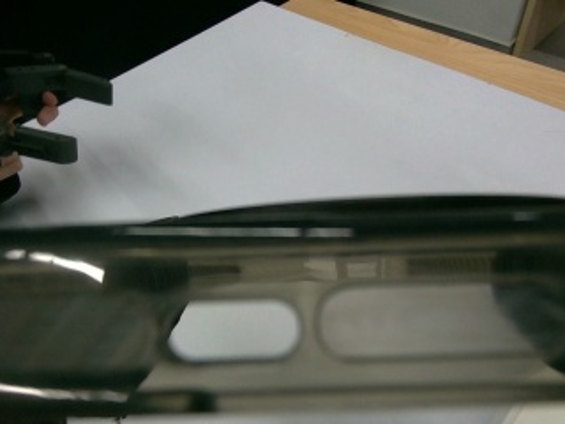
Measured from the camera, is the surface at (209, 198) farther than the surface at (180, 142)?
nope
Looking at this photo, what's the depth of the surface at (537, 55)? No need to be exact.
1393 mm or so.
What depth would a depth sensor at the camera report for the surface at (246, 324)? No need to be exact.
286 mm, roughly.
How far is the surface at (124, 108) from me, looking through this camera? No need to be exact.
Depth: 498 mm.
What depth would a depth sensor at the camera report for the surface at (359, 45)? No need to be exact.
It's roughly 503 mm from the lens.
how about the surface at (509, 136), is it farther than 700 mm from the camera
nope
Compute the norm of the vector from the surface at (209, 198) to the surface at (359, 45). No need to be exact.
About 300 mm, straight-line.
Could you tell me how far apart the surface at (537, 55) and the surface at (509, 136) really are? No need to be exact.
Looks like 1387 mm.
